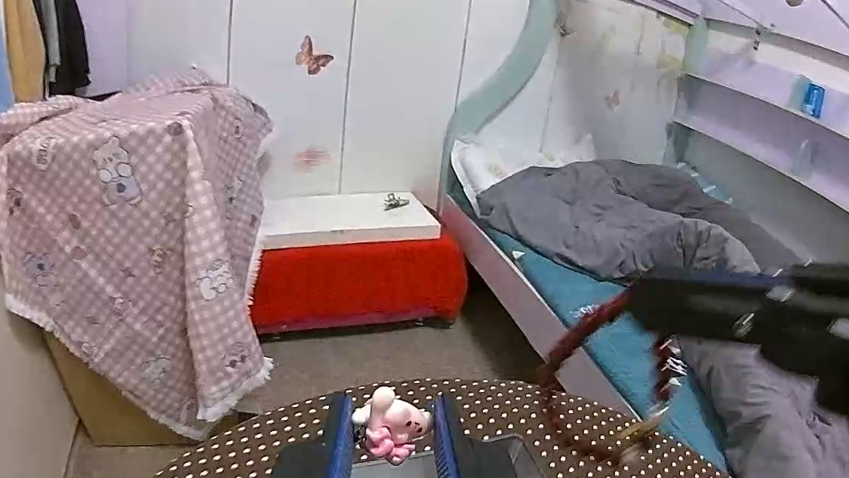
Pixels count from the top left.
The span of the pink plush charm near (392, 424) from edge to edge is 1.7 cm.
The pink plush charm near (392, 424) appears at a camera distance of 11.7 cm.
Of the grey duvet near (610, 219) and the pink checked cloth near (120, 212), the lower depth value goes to the pink checked cloth.
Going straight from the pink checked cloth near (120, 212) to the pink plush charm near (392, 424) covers 83.0 cm.
